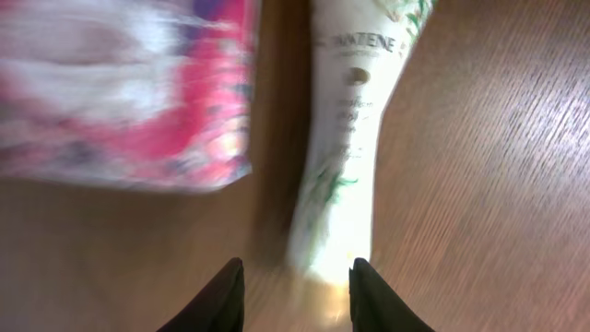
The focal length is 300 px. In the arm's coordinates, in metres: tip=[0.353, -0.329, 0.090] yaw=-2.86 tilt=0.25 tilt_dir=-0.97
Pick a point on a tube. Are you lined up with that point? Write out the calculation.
Tube: at (365, 30)
Going straight down, the gripper lands at: (302, 213)
Offset right in the image ~ 0.028 m
Offset up in the image ~ 0.086 m
Image right, in the arm's axes = (cos(yaw), sin(yaw)) = (cos(-2.86), sin(-2.86)) = (-0.961, -0.278)
Image up, in the arm's axes = (-sin(yaw), cos(yaw)) = (0.278, -0.961)
Move = offset right * image right + offset up * image up = 0.028 * (-0.961, -0.278) + 0.086 * (0.278, -0.961) = (-0.003, -0.090) m
Goal = tip + move = (0.353, -0.329) + (-0.003, -0.090) = (0.350, -0.419) m
Length of the move = sqrt((-0.003)**2 + (-0.090)**2) = 0.090 m
Lined up (within 0.02 m)? 0.090 >= 0.02, so no
